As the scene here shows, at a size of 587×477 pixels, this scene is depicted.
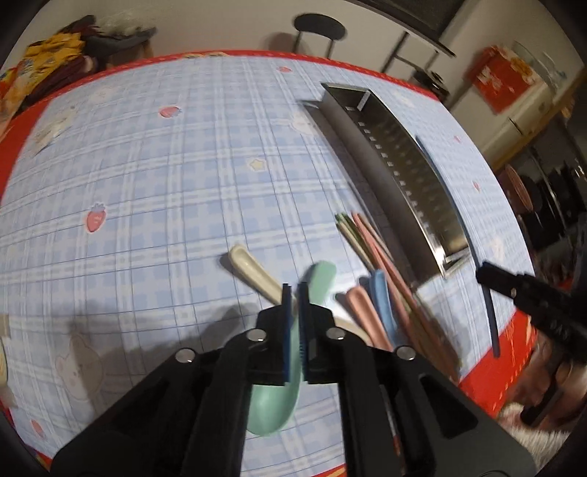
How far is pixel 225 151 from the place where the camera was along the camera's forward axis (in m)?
0.22

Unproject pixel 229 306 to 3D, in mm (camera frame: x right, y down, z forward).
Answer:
(-48, 53, 159)

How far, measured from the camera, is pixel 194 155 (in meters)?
0.20

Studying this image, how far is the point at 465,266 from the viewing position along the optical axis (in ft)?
0.81

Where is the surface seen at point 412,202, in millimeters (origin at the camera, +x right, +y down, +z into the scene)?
(153, -42, 259)

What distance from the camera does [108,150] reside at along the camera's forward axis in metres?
0.18

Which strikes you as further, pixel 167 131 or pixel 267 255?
pixel 167 131

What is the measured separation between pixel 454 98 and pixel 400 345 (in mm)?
2263

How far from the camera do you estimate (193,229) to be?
175mm

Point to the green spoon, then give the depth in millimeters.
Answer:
[273, 407], 133 millimeters

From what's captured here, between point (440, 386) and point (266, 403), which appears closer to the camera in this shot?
point (440, 386)

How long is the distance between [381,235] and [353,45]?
1.33m

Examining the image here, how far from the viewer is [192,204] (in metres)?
0.18

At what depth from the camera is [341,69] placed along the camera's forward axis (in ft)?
1.29

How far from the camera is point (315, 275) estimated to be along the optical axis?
0.18 metres

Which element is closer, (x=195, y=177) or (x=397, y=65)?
(x=195, y=177)

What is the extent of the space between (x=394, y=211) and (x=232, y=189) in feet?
0.54

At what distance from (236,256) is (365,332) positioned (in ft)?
0.40
